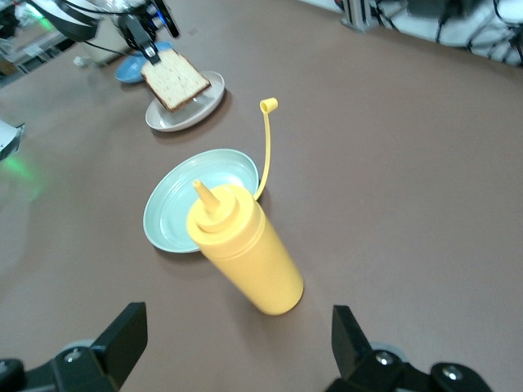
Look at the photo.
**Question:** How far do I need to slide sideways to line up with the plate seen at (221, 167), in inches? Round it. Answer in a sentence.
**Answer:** The lateral move that lines the hand up with the plate seen at (221, 167) is 2 inches to the left.

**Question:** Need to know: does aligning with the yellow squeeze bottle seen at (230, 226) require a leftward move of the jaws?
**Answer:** Yes.

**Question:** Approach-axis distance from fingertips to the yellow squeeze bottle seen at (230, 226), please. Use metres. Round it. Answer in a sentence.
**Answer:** Only counting the approach direction, the yellow squeeze bottle seen at (230, 226) is forward of the fingertip plane by 0.08 metres.

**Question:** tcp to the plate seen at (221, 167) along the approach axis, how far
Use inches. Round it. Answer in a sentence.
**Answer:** Along the gripper's pointing direction, the plate seen at (221, 167) lies ahead of the fingertips by 15 inches.

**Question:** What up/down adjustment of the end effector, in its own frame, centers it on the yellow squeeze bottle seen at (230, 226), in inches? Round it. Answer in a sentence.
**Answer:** The TCP, moving up or down in the gripper frame to center on the yellow squeeze bottle seen at (230, 226), needs to go 1 inch up.

